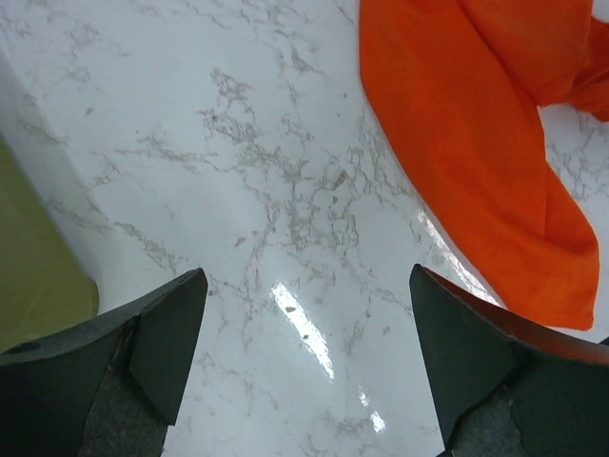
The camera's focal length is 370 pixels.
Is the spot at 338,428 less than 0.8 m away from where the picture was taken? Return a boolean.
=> true
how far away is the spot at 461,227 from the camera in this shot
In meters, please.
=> 0.369 m
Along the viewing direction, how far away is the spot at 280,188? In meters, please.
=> 0.407 m
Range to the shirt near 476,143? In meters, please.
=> 0.363 m
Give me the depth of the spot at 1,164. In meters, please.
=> 0.379 m
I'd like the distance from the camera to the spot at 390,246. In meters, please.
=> 0.399 m
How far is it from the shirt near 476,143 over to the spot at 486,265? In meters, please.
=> 0.121 m
